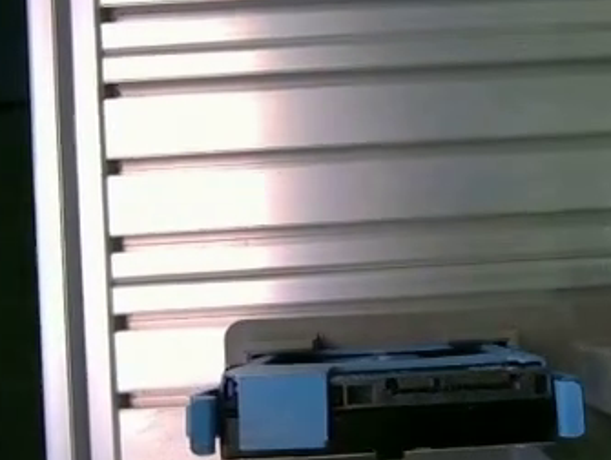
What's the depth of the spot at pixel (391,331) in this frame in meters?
0.358 m
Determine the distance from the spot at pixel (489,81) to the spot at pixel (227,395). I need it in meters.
0.232 m
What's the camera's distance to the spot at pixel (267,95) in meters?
0.382 m
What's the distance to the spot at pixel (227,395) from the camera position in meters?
0.218 m
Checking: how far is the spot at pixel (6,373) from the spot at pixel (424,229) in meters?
1.024 m
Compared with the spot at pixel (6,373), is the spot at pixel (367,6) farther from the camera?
No
